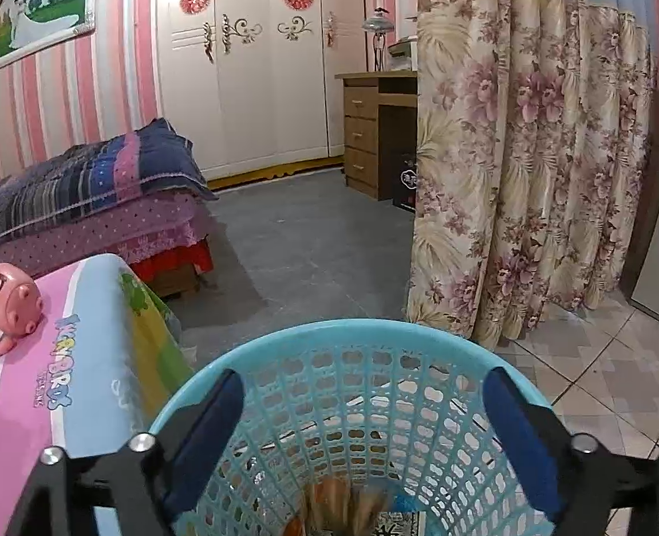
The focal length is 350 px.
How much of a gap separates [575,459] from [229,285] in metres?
1.31

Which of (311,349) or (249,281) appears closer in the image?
(311,349)

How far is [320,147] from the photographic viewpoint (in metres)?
2.63

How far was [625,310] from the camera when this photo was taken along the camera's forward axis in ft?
3.08

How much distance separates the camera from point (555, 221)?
0.69 m

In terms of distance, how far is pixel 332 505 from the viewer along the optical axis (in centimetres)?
28.8

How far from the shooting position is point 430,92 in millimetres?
531

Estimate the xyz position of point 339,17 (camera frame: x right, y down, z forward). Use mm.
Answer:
(29, -1915, 2210)

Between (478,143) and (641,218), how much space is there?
3.122 feet

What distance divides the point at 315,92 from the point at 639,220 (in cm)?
225.9

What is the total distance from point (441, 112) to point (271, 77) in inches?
82.64

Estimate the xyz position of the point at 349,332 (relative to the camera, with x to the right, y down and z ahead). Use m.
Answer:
(0.015, 0.048, 0.264)

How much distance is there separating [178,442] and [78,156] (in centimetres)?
185.2

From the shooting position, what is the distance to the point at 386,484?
1.066ft

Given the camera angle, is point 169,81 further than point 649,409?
Yes

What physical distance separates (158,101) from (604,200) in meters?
2.99

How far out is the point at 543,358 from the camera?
2.684ft

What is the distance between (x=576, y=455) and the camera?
0.191 feet

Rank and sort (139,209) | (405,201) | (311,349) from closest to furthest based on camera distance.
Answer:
(311,349), (139,209), (405,201)

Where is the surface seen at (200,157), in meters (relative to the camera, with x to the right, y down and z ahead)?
(-0.902, -0.756, 2.253)

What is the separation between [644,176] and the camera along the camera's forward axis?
829mm

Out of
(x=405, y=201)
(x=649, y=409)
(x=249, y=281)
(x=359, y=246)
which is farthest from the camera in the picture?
(x=405, y=201)

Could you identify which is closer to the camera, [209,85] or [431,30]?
[431,30]
